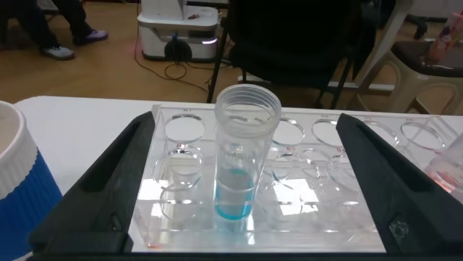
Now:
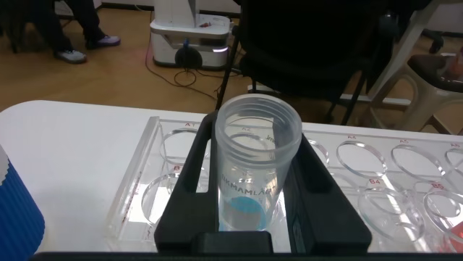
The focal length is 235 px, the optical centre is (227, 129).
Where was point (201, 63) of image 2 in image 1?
[191, 55]
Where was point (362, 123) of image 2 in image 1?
[349, 109]
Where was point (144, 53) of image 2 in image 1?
[132, 47]
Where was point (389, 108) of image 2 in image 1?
[375, 94]
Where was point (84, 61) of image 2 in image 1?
[72, 58]
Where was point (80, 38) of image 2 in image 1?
[67, 33]
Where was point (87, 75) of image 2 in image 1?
[76, 71]
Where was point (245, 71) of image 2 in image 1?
[235, 62]
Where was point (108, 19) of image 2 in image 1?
[92, 13]
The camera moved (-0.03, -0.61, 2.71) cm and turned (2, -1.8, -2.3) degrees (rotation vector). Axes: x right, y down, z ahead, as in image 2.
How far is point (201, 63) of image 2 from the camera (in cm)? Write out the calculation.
Match in image 1: (191, 55)
Lens distortion: small
With the camera's turn undone = (191, 55) rotated by (-2, 1.8, 2.3) degrees = (202, 63)
Shift in x = 202 - 201 = 1 px, too small to triangulate
Depth ≈ 173.5 cm
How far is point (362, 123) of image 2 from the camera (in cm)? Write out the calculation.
Match in image 1: (349, 109)
Lens distortion: small
With the camera's turn undone = (349, 109) rotated by (-2, 1.8, 2.3) degrees = (359, 122)
Shift in x = 359 - 362 = -3 px, too small to triangulate
Depth ≈ 142.2 cm
